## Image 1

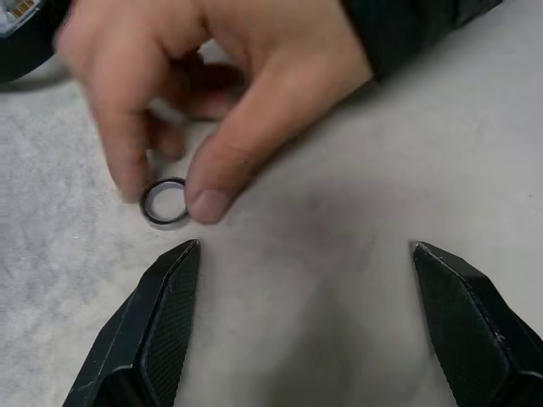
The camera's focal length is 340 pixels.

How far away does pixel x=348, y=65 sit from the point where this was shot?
91 millimetres
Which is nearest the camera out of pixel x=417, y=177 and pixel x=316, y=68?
pixel x=316, y=68
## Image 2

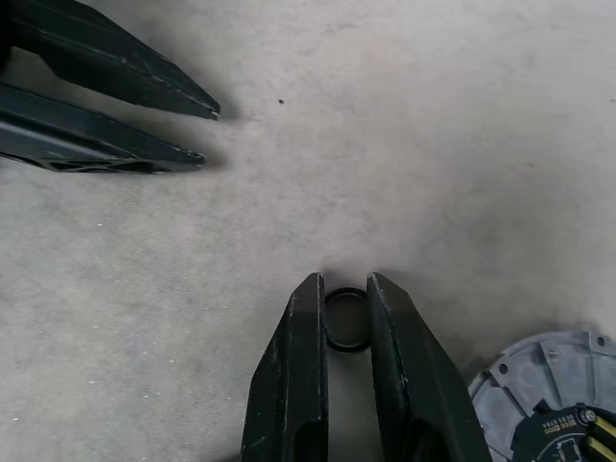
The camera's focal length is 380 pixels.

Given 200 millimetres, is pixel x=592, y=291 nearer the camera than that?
yes
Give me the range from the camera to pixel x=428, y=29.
135 millimetres
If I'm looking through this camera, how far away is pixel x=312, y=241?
118 millimetres
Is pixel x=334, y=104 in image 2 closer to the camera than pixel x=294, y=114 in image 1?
no
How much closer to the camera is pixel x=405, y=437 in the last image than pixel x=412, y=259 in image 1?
49 millimetres
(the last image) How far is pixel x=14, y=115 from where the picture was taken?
87 millimetres
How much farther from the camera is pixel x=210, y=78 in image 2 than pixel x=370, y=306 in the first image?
24 millimetres
